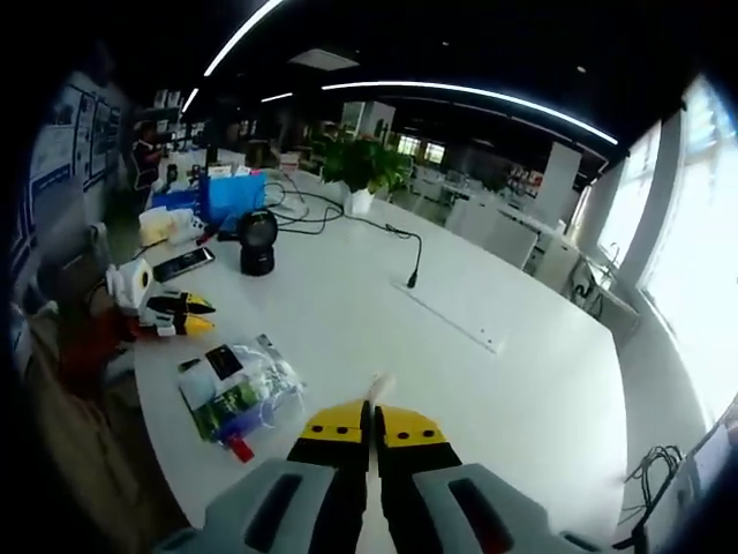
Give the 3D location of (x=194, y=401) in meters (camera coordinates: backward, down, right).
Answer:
(-0.216, 0.149, -0.241)

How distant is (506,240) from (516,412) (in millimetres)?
864

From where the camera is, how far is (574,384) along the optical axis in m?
0.397

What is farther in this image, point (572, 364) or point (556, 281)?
point (556, 281)

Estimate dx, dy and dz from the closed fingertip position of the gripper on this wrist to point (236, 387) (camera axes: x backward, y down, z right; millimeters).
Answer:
(-129, 78, -201)

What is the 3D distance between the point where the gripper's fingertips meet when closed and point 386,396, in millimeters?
226

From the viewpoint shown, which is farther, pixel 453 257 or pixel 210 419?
pixel 453 257

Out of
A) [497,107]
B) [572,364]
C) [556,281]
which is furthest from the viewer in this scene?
[497,107]

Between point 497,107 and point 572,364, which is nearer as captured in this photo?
point 572,364

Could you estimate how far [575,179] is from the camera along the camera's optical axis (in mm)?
3487

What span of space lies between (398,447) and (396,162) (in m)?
0.960

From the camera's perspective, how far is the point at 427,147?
4.788 metres

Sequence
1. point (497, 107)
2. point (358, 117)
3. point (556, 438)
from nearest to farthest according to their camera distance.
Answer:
1. point (556, 438)
2. point (497, 107)
3. point (358, 117)

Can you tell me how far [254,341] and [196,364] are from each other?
104 mm

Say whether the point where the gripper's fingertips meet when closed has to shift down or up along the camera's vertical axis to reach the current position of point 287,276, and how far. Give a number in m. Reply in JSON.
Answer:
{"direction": "up", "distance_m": 0.073}

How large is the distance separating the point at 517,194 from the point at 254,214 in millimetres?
5281

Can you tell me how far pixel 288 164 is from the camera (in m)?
1.281

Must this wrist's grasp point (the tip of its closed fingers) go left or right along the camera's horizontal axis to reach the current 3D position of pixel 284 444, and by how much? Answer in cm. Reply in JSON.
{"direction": "left", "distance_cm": 12.8}

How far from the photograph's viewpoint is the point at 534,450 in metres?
0.263

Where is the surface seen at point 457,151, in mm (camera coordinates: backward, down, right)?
(-4559, -2872, 1604)

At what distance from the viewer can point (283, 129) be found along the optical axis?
4.603 metres

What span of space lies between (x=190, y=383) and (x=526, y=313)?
778mm

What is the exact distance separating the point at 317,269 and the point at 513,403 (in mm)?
503

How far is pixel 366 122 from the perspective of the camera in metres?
4.685

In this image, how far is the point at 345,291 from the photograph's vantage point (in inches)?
20.41

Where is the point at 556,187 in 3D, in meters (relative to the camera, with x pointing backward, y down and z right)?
(-3.783, -1.984, 3.544)

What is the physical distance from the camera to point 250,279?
1.545 ft
